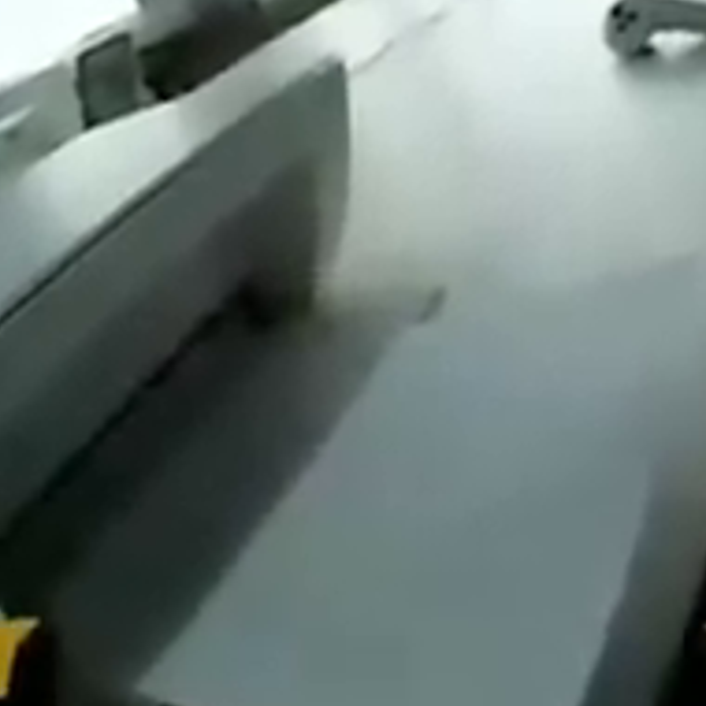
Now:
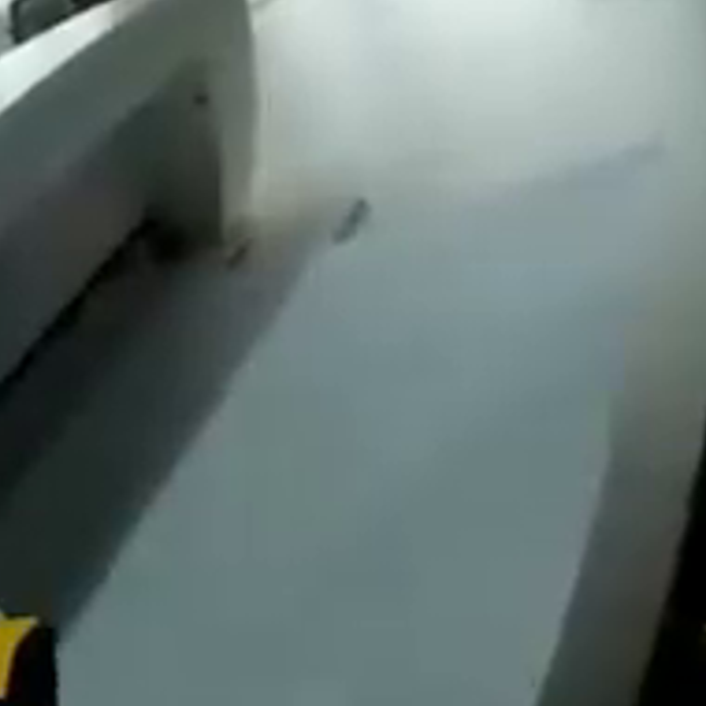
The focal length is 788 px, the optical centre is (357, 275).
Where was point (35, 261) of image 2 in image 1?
[149, 318]
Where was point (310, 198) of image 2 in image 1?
[384, 277]
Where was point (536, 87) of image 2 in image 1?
[596, 192]
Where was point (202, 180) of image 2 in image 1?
[297, 261]
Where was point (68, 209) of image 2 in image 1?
[181, 275]
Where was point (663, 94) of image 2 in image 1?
out of view
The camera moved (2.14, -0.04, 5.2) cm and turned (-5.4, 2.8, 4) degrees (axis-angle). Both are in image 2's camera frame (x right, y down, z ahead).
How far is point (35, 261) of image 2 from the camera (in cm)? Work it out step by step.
In image 1: (149, 318)
Lens distortion: too large to triangulate
Depth by eye ≈ 34.1 cm
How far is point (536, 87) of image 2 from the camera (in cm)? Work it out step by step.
In image 1: (596, 192)
Lens distortion: too large to triangulate
Depth by eye ≈ 44.0 cm
